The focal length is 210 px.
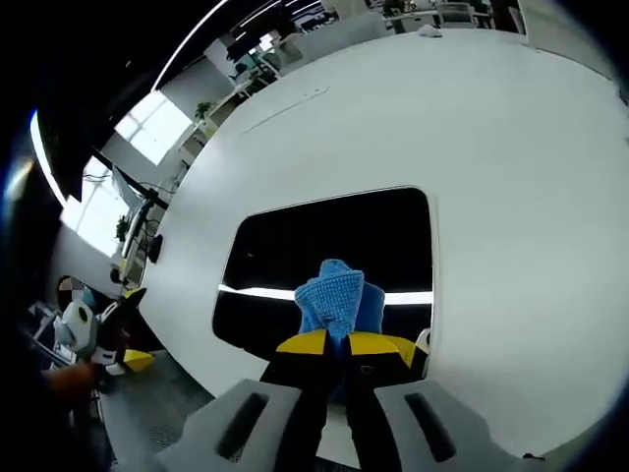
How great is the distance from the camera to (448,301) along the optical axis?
0.381 ft

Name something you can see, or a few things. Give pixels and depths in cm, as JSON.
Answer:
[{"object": "blue cleaning cloth", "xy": [337, 295], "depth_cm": 10.4}]

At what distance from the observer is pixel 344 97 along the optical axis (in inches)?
12.42

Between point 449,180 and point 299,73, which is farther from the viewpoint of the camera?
point 299,73

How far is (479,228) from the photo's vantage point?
0.12 meters

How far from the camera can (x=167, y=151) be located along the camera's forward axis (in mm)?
3476

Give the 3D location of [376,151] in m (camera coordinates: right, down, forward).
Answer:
(0.055, -0.096, 0.208)

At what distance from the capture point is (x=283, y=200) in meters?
0.24

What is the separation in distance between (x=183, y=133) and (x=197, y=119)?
485 mm

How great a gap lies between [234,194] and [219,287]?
0.17 meters

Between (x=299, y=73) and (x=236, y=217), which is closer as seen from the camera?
(x=236, y=217)

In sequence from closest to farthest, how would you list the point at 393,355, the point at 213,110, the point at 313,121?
the point at 393,355 → the point at 313,121 → the point at 213,110

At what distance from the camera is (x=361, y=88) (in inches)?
12.21

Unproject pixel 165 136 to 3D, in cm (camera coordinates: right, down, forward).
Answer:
(-382.8, -245.6, 333.6)

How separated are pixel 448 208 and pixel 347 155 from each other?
0.437ft

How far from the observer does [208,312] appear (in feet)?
0.75

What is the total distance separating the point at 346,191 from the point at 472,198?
0.12m

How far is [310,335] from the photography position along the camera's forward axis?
0.10 metres
